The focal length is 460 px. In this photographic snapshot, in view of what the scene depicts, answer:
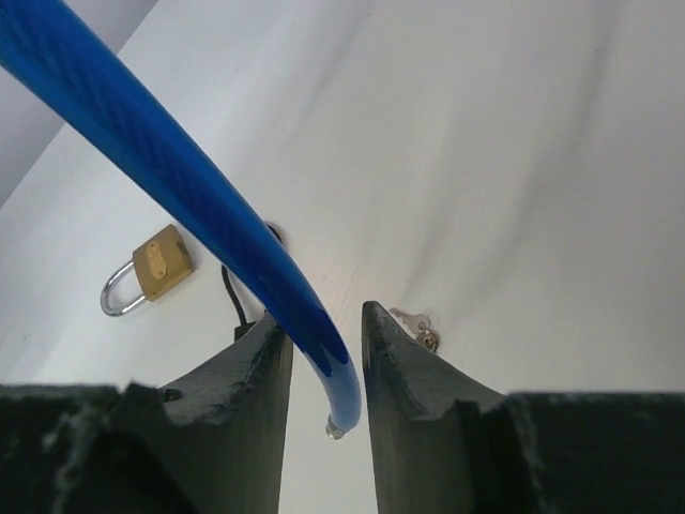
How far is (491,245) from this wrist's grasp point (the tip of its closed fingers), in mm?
219

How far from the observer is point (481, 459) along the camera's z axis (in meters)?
0.044

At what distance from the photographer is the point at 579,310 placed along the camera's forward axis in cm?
29.3

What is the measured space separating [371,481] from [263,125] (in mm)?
367

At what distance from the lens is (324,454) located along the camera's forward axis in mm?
307

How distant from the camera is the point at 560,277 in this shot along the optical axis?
0.306 meters

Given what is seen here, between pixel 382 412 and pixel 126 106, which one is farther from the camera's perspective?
pixel 382 412

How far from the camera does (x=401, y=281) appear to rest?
347 millimetres

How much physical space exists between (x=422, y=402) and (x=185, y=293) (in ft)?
1.262

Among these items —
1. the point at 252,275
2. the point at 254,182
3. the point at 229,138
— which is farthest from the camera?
the point at 229,138

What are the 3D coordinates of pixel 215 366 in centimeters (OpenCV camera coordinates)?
(-2.6, 2.2, 9.2)

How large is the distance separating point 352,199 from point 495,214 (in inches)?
4.75

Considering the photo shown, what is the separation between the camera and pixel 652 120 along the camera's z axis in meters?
0.336

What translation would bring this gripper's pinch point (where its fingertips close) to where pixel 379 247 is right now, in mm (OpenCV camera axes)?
(34, -25, 220)

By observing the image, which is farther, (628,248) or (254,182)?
(254,182)

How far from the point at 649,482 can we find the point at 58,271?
59.0cm

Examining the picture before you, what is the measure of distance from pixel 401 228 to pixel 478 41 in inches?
8.36

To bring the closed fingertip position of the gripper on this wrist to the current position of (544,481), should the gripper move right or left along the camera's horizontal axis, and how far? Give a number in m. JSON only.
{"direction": "right", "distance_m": 0.020}

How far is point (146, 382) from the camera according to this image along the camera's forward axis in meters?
0.389

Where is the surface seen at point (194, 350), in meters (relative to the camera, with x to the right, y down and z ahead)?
(-0.126, 0.080, 0.387)

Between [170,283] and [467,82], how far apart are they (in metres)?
0.328

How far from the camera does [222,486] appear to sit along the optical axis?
0.197 ft

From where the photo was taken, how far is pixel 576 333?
0.940 feet

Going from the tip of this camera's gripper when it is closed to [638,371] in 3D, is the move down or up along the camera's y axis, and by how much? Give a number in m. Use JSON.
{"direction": "down", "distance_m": 0.047}

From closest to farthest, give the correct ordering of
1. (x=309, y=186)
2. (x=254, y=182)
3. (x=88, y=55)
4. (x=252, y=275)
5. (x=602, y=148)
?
(x=88, y=55) < (x=252, y=275) < (x=602, y=148) < (x=309, y=186) < (x=254, y=182)

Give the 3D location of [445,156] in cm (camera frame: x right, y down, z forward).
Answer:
(8.6, -8.4, 38.8)

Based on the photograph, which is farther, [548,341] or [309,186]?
[309,186]
